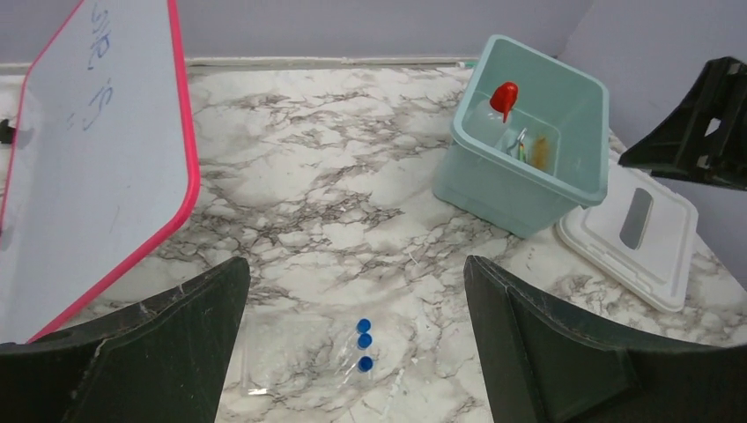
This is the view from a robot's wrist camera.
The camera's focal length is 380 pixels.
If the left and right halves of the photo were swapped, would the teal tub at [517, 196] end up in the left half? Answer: Yes.
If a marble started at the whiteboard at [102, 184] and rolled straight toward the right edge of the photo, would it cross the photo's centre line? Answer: Yes.
